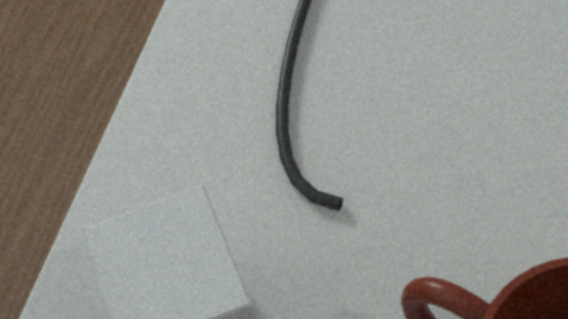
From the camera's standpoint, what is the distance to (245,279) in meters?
0.50

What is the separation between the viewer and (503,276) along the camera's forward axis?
0.49 m

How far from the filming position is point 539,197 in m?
0.51

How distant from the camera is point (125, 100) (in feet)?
1.84

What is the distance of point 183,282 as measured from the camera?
1.394 ft
